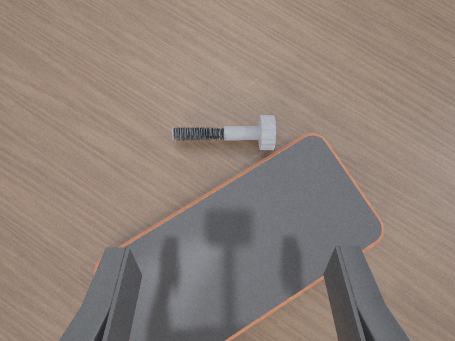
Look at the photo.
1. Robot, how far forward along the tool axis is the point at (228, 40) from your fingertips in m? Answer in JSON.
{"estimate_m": 0.133}
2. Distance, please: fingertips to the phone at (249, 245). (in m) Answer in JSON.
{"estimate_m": 0.046}
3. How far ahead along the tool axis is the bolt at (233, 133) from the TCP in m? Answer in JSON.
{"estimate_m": 0.074}
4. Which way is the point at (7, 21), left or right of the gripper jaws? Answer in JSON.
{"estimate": "left"}
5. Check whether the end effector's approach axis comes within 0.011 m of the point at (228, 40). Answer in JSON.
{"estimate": false}
